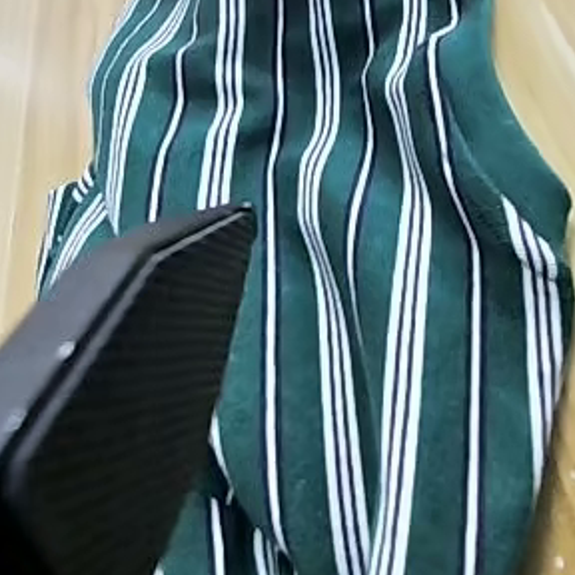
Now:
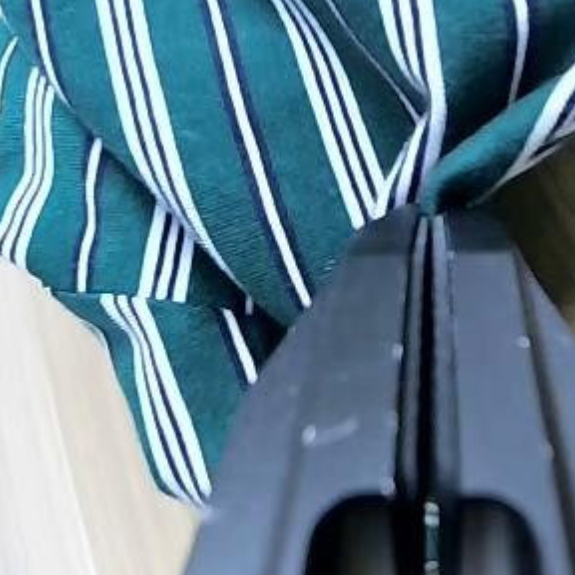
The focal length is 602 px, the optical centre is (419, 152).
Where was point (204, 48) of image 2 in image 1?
[260, 296]
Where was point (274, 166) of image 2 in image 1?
[285, 392]
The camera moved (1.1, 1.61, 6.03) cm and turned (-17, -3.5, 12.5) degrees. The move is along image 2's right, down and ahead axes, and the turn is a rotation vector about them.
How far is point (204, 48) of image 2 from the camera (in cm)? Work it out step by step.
Same point in image 1: (260, 296)
Lens distortion: small
Without the rotation = (260, 296) rotated by (17, 3.5, -12.5) degrees = (317, 141)
Shift in x = 317 - 204 = 113 px
Pixels from centre = 317 - 419 = -102 px
Depth = (focal length × move right - pixels from centre × move ahead) / shift = (602 × 1.1 - (-102) × 6.03) / 113 = (662.2 - (-615.06)) / 113 = 1277.26 / 113 = 11.3 cm
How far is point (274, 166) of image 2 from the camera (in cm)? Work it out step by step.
Same point in image 1: (285, 392)
Lens distortion: small
Without the rotation = (285, 392) rotated by (17, 3.5, -12.5) degrees = (363, 219)
Shift in x = 363 - 274 = 89 px
Pixels from centre = 363 - 419 = -56 px
Depth = (focal length × move right - pixels from centre × move ahead) / shift = (602 × 1.1 - (-56) × 6.03) / 89 = (662.2 - (-337.68)) / 89 = 999.88 / 89 = 11.2 cm
